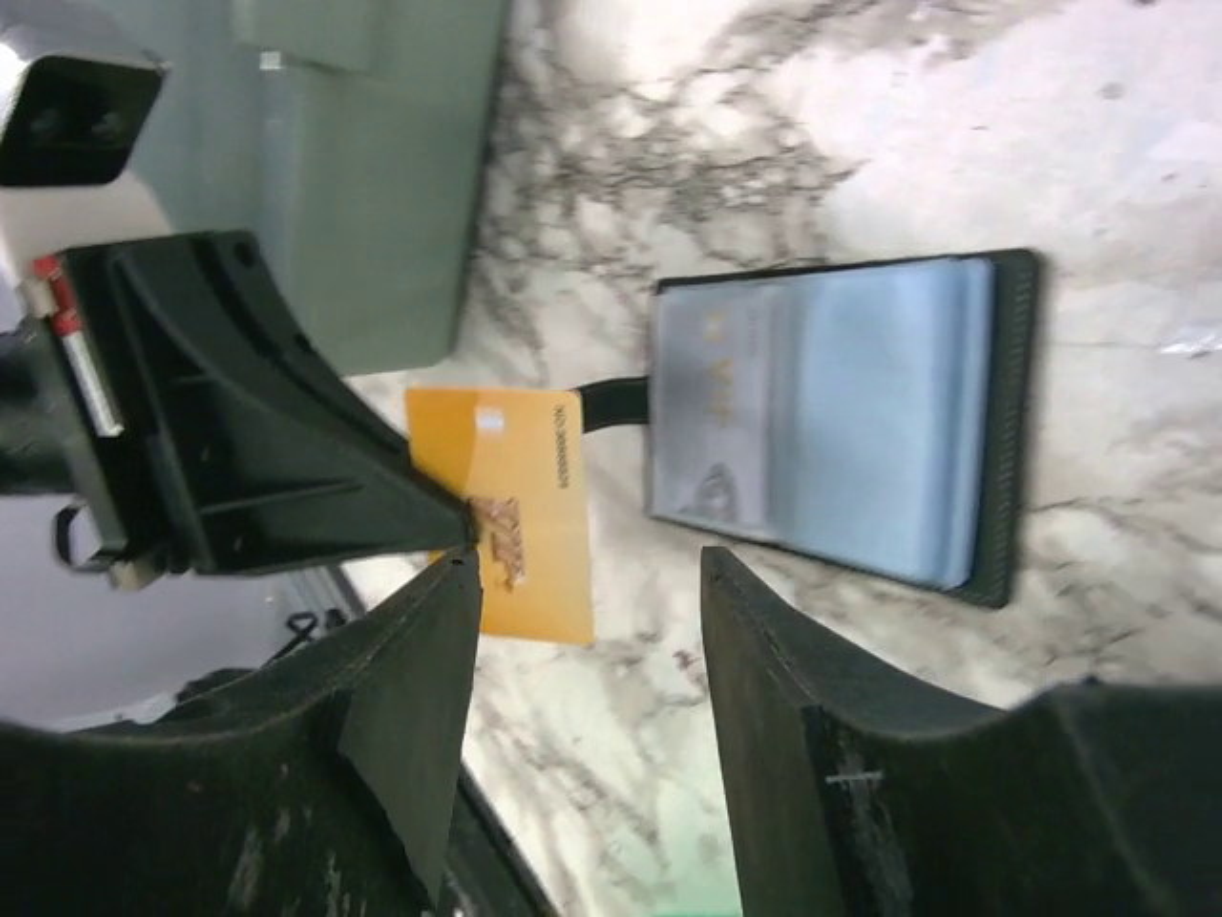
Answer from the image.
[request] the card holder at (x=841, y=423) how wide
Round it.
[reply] 4 inches
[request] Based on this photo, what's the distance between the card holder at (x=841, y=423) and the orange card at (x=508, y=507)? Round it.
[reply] 4 inches
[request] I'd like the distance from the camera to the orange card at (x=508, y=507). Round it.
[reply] 9 inches
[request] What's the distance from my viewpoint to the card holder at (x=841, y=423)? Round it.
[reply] 10 inches
